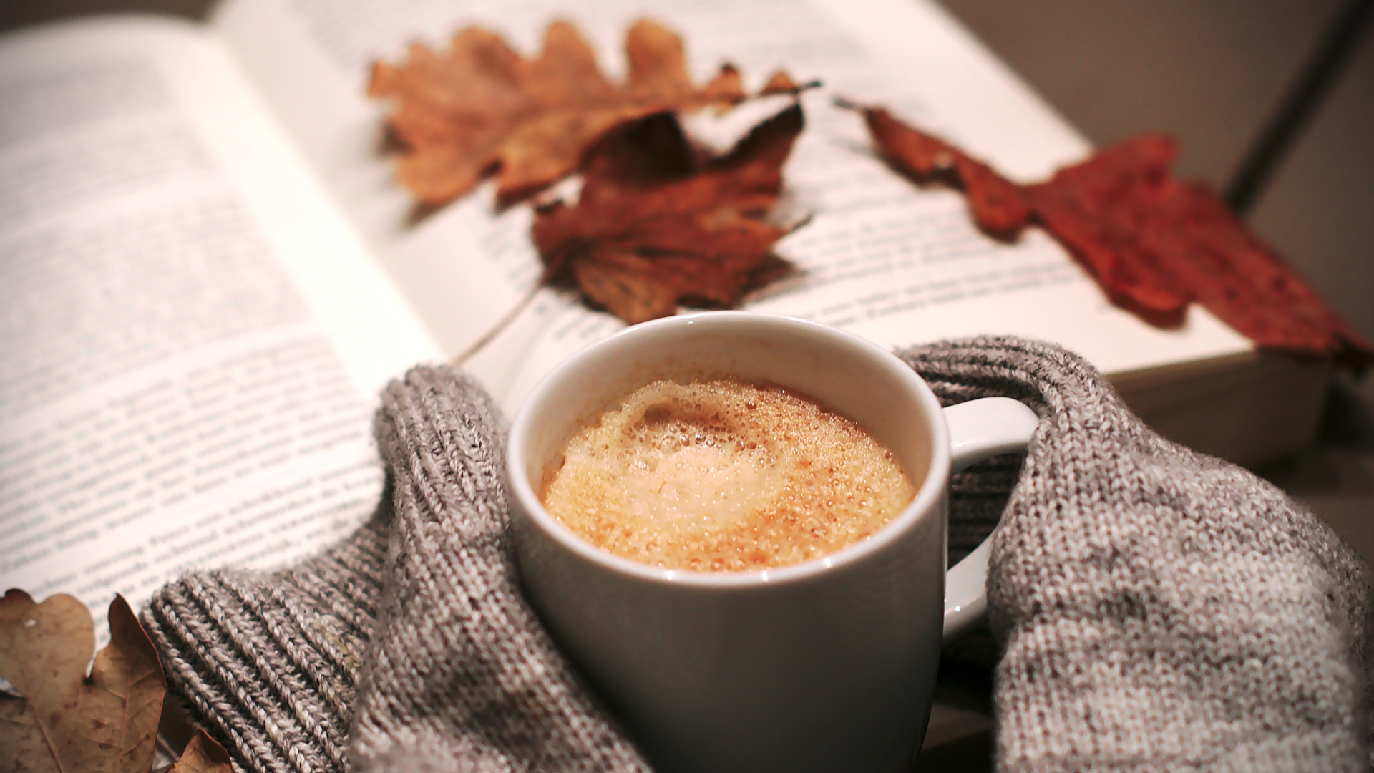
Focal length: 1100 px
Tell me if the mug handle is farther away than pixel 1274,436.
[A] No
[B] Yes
A
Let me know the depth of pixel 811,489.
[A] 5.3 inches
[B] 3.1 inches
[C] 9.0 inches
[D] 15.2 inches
C
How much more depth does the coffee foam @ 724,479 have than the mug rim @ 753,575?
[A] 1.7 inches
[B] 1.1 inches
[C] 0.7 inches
A
